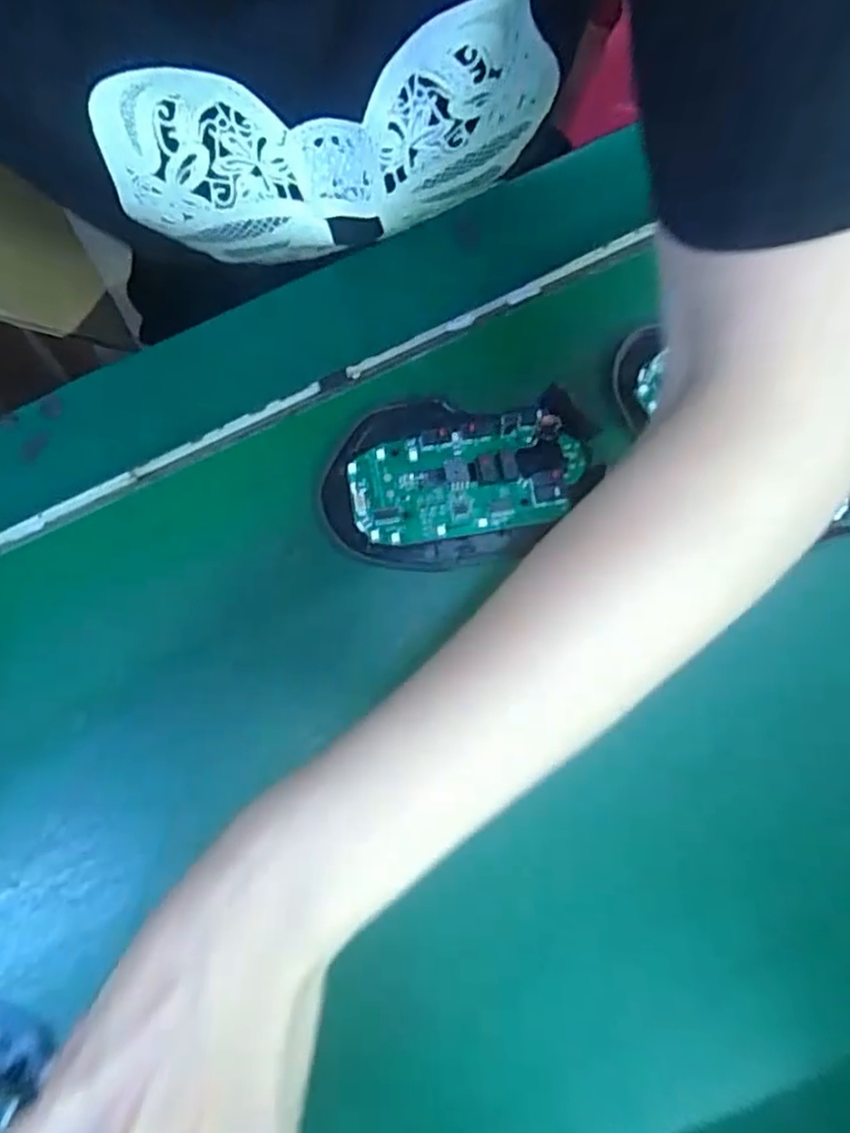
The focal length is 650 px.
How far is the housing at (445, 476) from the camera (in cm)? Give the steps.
Endpoints: (320, 497), (604, 467)
True size ≈ 11.9 cm
Size in the image = √((604 − 320)² + (497 − 467)²) = 286 px
Distance from the camera = focal length × true size / size in the image = 650 × 11.9 / 286 = 27.0 cm
